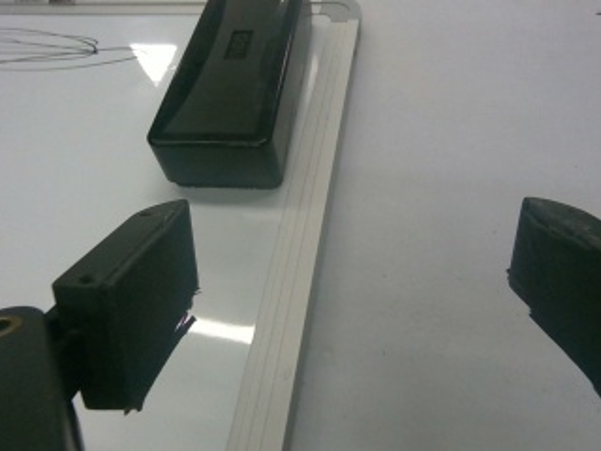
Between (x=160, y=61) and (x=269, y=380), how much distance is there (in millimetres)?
191

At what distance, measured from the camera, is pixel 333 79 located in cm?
20.6

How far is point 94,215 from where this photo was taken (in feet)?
0.600

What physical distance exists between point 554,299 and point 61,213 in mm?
190

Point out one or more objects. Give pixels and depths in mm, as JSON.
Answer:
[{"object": "frame strip", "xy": [303, 254], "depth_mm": 156}, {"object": "eraser", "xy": [228, 89], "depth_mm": 174}]

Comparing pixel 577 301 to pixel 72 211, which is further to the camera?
pixel 72 211

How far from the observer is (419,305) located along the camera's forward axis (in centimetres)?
14.6

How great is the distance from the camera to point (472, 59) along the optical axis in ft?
0.715

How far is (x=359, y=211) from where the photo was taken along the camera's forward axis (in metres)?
0.171

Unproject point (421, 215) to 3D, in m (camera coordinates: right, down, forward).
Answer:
(0.051, -0.004, 0.167)

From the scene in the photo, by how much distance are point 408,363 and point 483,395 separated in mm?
25

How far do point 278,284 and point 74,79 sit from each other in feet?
0.588

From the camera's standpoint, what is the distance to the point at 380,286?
0.498ft

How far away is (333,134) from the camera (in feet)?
0.611

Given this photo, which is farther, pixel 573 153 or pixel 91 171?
pixel 91 171

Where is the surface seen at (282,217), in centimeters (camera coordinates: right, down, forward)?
(-0.7, -0.3, 16.7)

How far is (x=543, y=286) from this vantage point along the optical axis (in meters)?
0.083

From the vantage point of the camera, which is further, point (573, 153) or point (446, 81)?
point (446, 81)
